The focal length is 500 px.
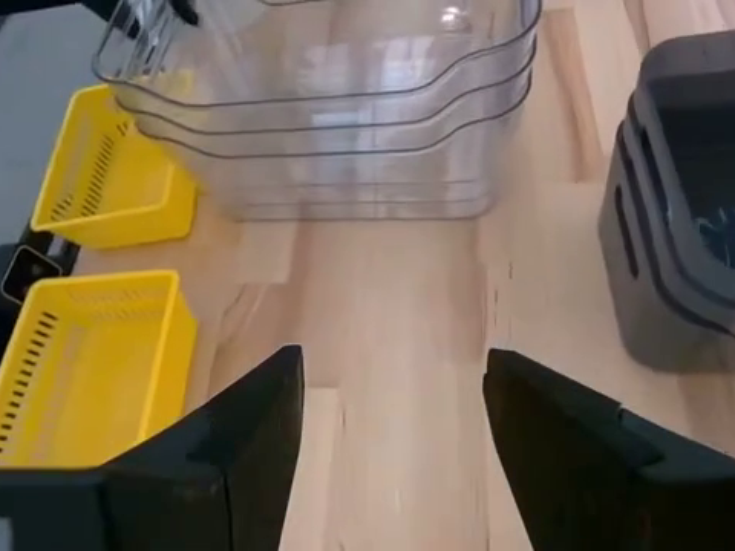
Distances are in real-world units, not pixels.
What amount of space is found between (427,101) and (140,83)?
0.586 feet

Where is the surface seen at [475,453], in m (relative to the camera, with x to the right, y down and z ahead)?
(0.062, 0.102, 0.285)

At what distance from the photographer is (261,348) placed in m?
0.34

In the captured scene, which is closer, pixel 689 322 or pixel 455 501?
pixel 689 322

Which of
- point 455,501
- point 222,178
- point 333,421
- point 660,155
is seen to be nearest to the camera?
point 660,155

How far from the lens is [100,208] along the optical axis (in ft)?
1.43

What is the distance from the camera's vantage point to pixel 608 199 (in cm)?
30.8

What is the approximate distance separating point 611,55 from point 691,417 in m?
0.30

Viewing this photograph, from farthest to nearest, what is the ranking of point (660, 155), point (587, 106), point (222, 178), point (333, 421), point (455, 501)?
point (587, 106), point (222, 178), point (333, 421), point (455, 501), point (660, 155)

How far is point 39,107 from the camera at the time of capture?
1.98m

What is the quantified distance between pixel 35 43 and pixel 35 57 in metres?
0.11

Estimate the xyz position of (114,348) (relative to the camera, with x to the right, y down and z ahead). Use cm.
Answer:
(-18.6, 5.3, 35.8)

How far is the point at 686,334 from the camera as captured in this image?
0.24 metres

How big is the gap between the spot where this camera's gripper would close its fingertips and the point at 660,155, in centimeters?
18.1

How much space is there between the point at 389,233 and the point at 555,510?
300 mm

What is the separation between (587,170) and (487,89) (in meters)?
0.13

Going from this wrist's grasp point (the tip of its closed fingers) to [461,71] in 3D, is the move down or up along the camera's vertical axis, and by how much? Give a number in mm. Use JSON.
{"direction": "up", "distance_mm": 129}

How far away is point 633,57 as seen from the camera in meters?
0.41

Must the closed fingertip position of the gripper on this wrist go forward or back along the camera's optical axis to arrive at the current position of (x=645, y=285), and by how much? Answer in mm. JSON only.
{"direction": "forward", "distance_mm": 138}

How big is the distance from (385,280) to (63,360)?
23.9 cm

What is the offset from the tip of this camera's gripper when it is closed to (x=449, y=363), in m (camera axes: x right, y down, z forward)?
(0.044, 0.036, 0.204)

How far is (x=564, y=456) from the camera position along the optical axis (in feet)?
0.25

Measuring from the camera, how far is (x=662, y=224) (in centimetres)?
22.4

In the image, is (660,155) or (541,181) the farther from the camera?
(541,181)

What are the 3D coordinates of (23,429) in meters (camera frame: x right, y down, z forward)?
(-0.226, 0.101, 0.316)

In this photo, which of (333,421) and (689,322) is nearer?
(689,322)

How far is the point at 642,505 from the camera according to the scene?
2.33 inches
